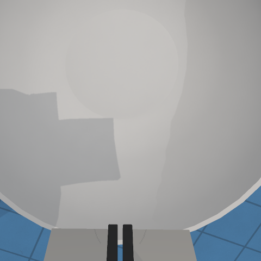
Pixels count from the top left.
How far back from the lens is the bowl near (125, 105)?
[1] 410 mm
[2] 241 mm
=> 2
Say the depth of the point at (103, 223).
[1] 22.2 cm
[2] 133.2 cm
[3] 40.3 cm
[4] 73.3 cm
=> 1
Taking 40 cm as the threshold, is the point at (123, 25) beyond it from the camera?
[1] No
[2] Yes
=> 1
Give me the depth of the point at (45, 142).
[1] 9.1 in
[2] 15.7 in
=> 1
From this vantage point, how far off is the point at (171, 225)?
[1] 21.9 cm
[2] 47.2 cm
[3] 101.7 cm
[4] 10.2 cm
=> 1
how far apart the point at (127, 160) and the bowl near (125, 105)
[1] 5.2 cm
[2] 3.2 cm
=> 2
